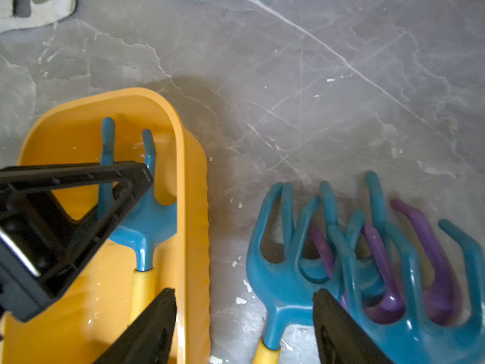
> Tell me how far into the scene the yellow handle @ column 144, row 278 sits, measured from the camera. Answer in millimetres.
approx. 178 mm
> Where does the yellow handle @ column 144, row 278 sit, left or right, with respect to the gripper?
left
